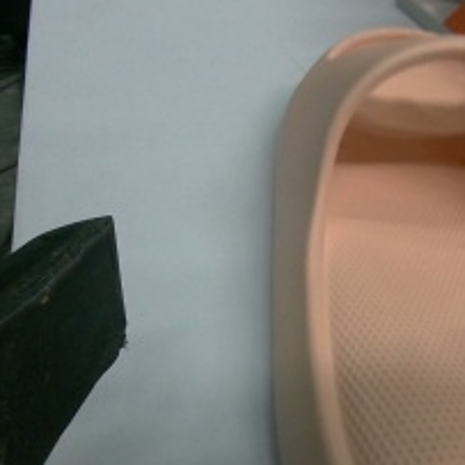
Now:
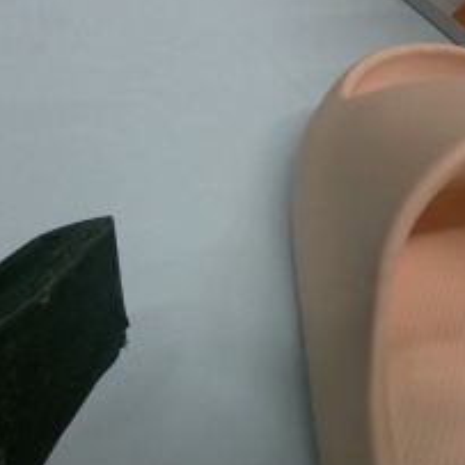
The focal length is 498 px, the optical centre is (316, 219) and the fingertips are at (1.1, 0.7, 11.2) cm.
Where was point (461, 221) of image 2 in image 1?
[414, 159]
